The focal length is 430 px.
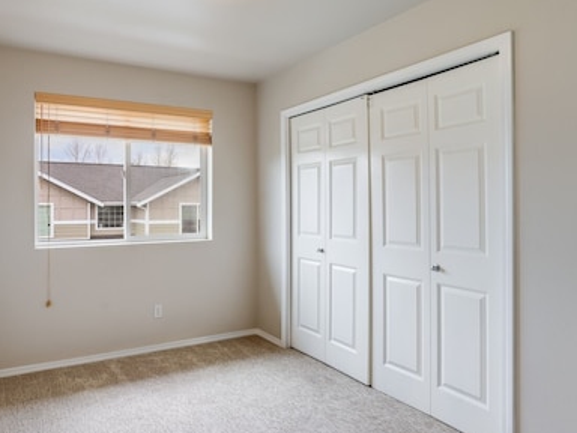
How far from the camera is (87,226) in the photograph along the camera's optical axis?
3.50 meters

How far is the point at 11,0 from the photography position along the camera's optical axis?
2.41m

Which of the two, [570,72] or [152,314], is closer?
[570,72]

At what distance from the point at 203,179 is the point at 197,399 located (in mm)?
2045

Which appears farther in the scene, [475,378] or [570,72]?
[475,378]

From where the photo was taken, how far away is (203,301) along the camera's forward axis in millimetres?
4017

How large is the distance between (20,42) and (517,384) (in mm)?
3839

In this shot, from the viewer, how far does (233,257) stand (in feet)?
13.8

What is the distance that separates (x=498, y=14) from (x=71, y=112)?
304 centimetres

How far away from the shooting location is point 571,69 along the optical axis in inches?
83.1

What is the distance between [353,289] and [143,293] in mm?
1812

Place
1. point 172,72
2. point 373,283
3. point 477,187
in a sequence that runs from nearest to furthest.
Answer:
point 477,187, point 373,283, point 172,72

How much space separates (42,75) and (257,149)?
2001mm

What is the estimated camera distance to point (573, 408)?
210 cm

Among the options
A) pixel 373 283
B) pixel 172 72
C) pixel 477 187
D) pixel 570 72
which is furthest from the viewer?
pixel 172 72

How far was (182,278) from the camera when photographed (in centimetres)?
389

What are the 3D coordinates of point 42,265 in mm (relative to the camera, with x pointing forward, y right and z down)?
(3211, -1956, 389)

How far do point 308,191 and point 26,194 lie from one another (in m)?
2.28

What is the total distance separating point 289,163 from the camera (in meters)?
3.94

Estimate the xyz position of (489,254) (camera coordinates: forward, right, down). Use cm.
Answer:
(247, 107, 21)

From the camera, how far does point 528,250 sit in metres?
2.27

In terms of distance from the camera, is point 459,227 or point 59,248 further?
point 59,248

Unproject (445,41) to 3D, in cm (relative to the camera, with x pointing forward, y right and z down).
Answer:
(264, 89, -102)
